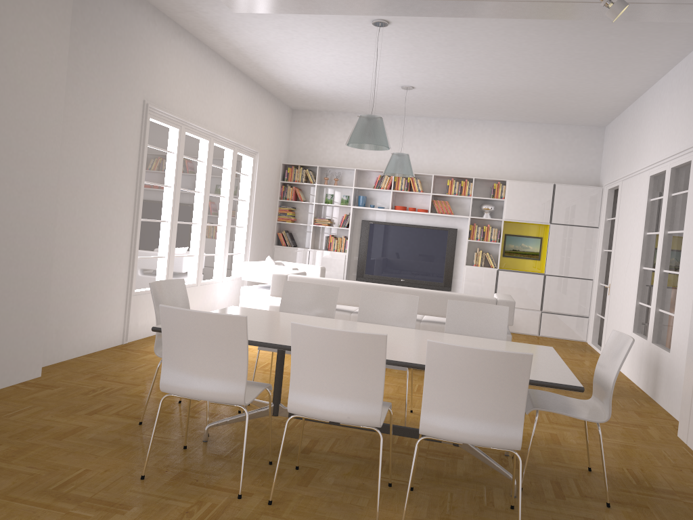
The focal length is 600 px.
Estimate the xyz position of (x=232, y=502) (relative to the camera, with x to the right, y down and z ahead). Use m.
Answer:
(-0.56, 1.26, 2.97)

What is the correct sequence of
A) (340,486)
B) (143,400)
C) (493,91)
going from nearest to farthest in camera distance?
(340,486) < (143,400) < (493,91)

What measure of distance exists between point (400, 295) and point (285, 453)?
1.69 m

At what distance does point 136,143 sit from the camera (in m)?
6.10

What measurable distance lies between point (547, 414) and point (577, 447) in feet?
2.63

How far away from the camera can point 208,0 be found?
5.86 metres

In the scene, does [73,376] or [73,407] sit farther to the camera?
[73,376]

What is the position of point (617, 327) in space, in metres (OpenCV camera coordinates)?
(3.51, 1.03, 7.76)

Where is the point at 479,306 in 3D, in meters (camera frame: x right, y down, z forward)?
(1.05, 0.47, 4.75)

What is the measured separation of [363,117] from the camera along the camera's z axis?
5.92 m

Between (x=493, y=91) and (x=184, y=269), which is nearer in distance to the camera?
(x=184, y=269)

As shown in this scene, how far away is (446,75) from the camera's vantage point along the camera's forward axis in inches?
303

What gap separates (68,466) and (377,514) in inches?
65.6

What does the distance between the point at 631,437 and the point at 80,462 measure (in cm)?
395

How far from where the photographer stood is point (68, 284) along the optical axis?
5278mm

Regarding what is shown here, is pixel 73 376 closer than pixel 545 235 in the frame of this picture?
Yes

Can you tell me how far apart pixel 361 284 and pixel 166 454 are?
3.28 metres

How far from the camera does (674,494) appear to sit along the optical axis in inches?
143

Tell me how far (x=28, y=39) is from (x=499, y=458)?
173 inches

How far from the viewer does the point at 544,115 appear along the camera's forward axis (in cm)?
942

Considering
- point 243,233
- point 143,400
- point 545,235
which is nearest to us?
point 143,400

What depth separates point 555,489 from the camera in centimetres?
352

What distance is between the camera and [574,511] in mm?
3247
